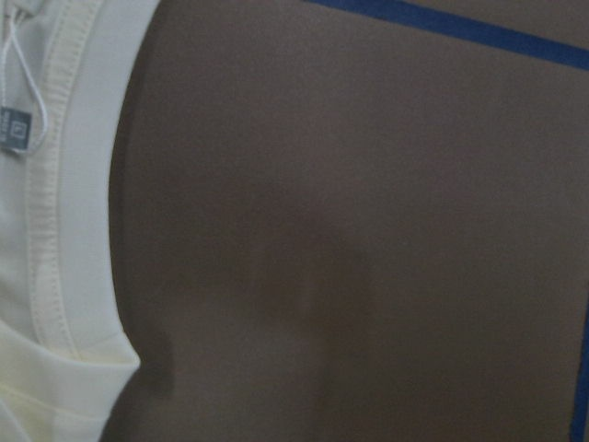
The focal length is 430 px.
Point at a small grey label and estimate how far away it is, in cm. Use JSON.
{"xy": [15, 122], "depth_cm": 14.9}
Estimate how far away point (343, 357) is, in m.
0.187
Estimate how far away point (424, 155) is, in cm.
19.2
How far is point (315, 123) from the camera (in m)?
0.179
